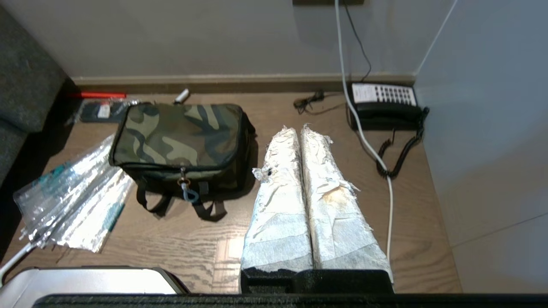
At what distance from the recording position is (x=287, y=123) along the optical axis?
914mm

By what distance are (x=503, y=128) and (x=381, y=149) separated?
337 millimetres

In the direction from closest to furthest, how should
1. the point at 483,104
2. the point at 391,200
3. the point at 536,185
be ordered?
the point at 536,185
the point at 483,104
the point at 391,200

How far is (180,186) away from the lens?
738 millimetres

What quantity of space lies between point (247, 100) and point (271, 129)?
0.143 metres

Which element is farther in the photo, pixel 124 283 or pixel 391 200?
pixel 391 200

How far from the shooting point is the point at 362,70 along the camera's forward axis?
0.881 metres

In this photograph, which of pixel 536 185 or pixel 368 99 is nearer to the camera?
pixel 536 185

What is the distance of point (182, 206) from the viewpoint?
0.794 metres

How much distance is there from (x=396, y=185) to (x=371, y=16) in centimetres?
46.5

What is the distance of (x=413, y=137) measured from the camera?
0.861 m

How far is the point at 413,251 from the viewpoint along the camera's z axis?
70.9 cm

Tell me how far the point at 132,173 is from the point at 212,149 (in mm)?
221

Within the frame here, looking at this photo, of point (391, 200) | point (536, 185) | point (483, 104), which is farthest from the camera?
point (391, 200)

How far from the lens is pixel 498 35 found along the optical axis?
53.6 centimetres

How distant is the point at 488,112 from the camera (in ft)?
1.853

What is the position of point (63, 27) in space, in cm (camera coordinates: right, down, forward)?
(-58.5, -36.0, 76.1)

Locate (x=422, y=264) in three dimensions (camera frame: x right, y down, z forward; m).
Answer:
(0.376, 0.273, 0.696)

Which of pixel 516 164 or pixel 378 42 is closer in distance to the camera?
pixel 516 164

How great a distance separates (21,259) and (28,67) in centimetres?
52.4

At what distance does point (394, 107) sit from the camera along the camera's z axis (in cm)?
82.9

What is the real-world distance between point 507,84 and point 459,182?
254mm

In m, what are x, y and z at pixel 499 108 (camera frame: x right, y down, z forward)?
(0.442, -0.094, 0.535)
